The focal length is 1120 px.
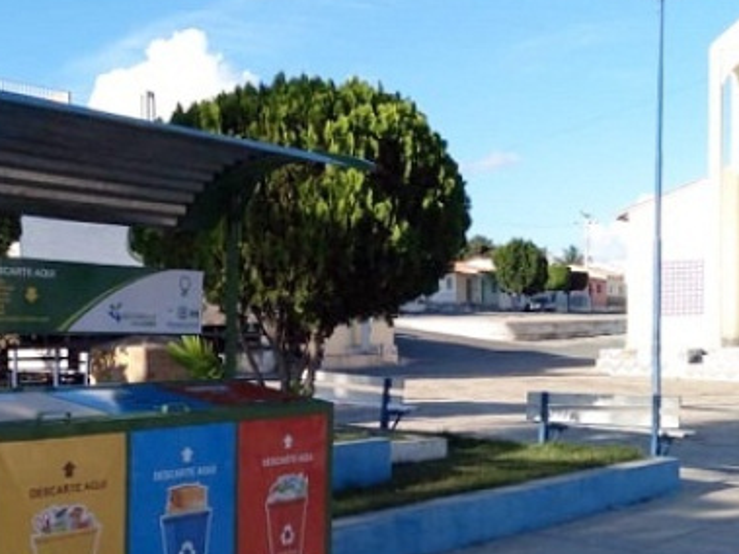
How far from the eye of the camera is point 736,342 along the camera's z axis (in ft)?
120

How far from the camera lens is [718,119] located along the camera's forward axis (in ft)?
121

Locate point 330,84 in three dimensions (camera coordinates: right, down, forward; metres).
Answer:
(-0.39, -1.84, 11.10)

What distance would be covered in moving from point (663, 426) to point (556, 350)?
1380 inches

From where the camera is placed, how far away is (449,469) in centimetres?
1037

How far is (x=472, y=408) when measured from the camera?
21915 millimetres

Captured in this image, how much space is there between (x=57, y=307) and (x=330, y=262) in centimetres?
518

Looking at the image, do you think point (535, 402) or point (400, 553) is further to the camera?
point (535, 402)

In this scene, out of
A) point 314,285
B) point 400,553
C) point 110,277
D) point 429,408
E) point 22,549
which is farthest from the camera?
point 429,408

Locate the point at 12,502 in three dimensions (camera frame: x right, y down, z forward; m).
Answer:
(-1.34, 0.84, 4.06)

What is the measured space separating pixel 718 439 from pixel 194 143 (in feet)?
44.6

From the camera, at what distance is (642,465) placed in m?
10.9

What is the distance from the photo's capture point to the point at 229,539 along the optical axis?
198 inches

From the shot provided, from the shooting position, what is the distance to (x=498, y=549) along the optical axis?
825 cm

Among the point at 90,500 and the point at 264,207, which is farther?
the point at 264,207

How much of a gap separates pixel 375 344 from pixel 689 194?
36.6 feet

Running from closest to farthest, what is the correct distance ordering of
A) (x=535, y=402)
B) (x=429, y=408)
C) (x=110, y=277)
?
(x=110, y=277) < (x=535, y=402) < (x=429, y=408)

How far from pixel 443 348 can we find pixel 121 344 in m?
26.6

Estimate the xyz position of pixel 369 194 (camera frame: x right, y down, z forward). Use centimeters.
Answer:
(-1, -74, 1025)

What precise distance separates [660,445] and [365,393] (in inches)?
354

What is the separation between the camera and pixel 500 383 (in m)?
30.4

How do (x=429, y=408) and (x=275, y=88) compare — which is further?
(x=429, y=408)

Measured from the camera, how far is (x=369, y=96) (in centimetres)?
1097
